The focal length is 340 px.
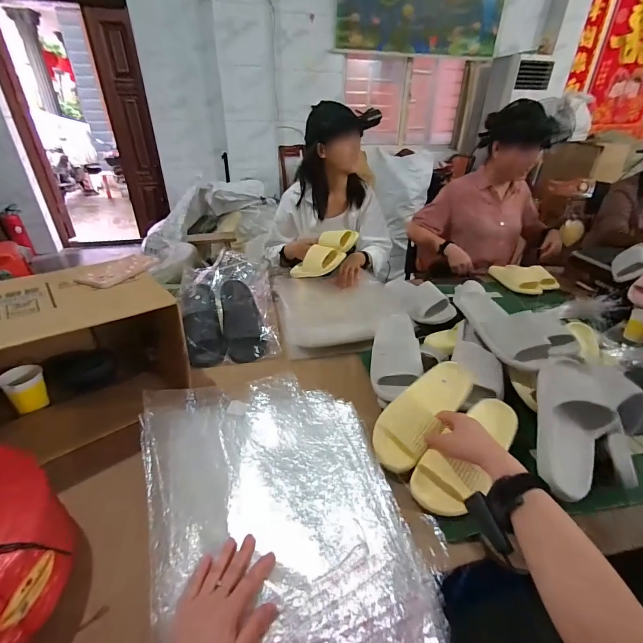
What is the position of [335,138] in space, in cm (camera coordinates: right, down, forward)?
(5.2, -66.5, 123.1)

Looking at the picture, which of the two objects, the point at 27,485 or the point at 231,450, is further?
the point at 231,450

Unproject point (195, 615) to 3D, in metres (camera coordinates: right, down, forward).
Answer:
(-0.151, 0.350, 0.404)

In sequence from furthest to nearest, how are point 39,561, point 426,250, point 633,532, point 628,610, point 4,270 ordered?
point 4,270, point 426,250, point 633,532, point 39,561, point 628,610

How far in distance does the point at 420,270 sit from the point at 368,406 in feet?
4.314

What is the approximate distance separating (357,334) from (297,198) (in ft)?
2.338

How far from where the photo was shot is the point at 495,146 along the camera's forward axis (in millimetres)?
1414

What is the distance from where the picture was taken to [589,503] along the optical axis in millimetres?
556

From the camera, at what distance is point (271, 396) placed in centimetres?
70.5

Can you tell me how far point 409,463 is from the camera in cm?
58.7

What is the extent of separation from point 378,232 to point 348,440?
3.353ft

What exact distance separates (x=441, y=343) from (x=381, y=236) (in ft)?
2.235

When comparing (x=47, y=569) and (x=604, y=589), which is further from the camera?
(x=47, y=569)

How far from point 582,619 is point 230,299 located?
859mm

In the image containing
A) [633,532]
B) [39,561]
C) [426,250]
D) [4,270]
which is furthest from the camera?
[4,270]

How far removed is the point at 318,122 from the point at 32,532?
130.1 centimetres

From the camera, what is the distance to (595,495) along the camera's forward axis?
56.2 cm

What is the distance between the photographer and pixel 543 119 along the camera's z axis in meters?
1.281

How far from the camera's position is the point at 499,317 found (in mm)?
793

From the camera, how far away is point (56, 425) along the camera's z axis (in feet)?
2.153

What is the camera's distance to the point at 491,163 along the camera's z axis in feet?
4.782

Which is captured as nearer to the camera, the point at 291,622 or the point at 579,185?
the point at 291,622

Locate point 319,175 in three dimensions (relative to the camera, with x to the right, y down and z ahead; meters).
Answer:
(-0.008, -0.551, 1.280)
